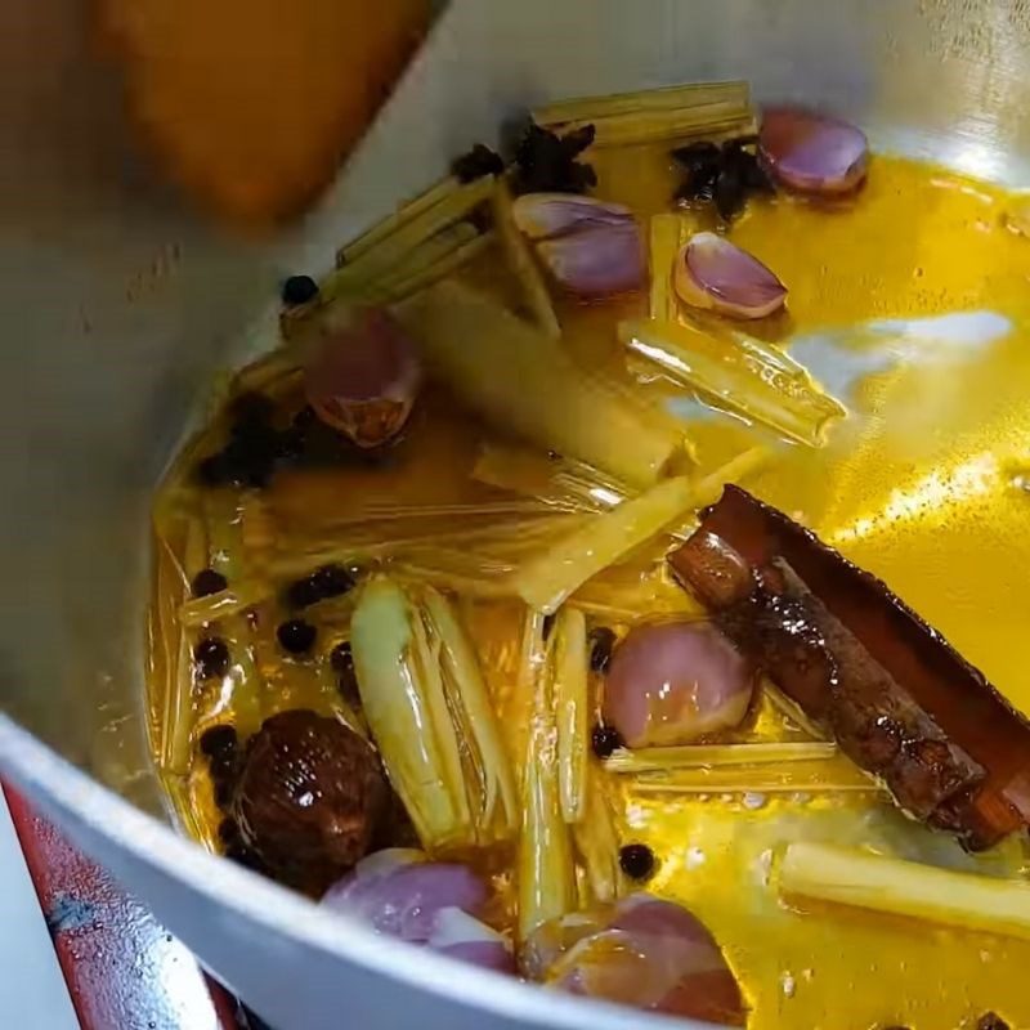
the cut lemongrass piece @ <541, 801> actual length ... 2.1 in
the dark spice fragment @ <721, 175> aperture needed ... 0.8 in
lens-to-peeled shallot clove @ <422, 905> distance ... 15.6 in
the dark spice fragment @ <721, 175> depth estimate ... 19.6 in
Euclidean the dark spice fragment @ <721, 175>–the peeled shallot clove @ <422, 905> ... 7.2 in
